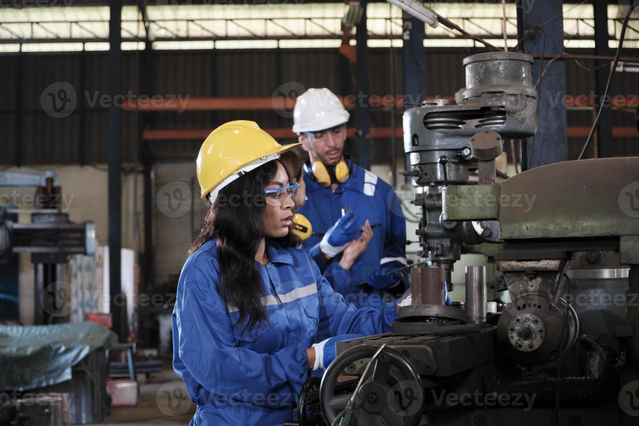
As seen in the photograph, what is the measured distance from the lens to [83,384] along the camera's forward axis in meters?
4.95

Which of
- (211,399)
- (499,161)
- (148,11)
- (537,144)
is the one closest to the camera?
(211,399)

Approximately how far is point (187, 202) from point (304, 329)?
9904 millimetres

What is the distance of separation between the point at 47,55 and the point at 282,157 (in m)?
10.6

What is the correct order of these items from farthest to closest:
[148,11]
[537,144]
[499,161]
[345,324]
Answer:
[148,11] → [499,161] → [537,144] → [345,324]

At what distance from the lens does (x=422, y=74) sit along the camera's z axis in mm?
4945

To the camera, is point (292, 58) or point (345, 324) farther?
point (292, 58)

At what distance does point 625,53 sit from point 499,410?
9744mm

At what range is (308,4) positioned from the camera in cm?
1075

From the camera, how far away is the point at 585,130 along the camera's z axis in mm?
9617

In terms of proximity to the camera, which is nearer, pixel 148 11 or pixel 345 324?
pixel 345 324

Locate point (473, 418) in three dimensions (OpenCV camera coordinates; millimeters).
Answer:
(257, 344, 1104)

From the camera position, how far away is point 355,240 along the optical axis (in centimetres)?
252

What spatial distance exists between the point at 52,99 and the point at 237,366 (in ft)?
36.8

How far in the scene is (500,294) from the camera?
9.46 ft

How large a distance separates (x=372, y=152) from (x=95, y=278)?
15.6ft

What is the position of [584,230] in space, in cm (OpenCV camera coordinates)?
(44, 3, 110)

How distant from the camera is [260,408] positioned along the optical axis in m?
1.39

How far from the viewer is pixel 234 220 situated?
5.01 feet

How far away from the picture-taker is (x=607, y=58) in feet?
7.23

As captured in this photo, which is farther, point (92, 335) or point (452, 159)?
point (92, 335)

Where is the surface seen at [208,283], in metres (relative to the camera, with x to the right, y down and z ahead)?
(-0.24, 0.15, 1.40)

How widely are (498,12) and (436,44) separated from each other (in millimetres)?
1175
